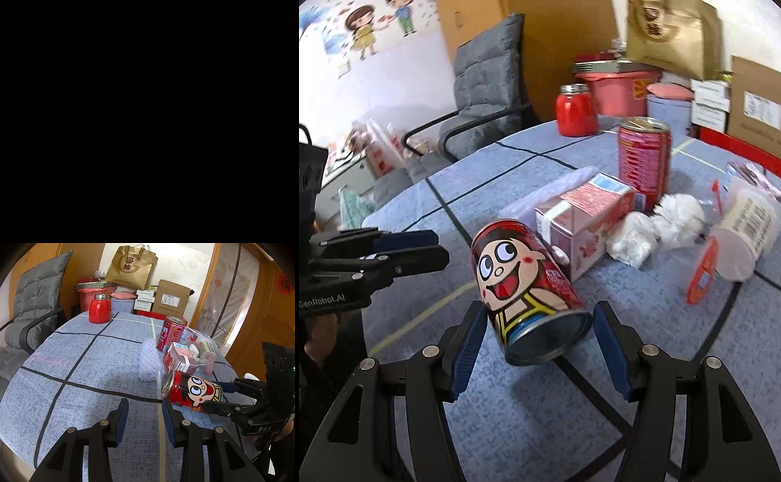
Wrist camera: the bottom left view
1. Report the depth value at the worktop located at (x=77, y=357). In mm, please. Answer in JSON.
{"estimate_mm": 197}
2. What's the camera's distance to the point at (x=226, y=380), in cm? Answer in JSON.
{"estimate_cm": 25}
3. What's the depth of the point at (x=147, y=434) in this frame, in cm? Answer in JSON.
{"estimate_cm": 12}
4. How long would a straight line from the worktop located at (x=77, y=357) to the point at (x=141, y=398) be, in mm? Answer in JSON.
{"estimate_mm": 152}
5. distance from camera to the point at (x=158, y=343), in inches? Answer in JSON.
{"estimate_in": 11}
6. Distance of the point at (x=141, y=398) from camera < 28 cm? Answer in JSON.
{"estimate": true}
